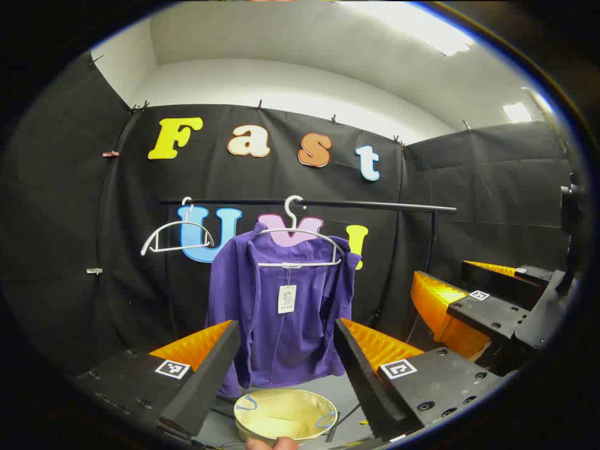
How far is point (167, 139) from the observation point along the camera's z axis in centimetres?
81.9

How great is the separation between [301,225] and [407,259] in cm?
72.6

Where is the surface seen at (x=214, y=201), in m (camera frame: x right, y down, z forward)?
(-0.260, -0.083, 0.569)

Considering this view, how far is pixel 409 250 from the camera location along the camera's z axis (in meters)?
1.124

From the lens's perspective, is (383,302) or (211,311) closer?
(211,311)

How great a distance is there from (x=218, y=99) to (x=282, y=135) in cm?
56.7

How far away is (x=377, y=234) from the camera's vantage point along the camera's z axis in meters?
1.169

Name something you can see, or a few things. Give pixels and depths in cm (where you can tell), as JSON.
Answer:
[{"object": "white hanger", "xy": [294, 265]}, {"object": "paper tag", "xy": [287, 299], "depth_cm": 52.8}]

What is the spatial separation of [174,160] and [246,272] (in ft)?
2.804

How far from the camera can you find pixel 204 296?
0.883m

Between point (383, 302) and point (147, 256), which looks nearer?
point (147, 256)

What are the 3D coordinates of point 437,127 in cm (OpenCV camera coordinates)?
(163.1, -128.5, 165.6)

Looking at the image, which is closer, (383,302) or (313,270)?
(313,270)

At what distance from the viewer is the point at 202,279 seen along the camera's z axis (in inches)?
34.90

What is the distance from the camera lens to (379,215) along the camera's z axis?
1.175 m

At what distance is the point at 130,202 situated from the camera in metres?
0.763

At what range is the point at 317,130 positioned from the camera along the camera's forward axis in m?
1.103

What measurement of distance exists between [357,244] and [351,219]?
0.551 feet
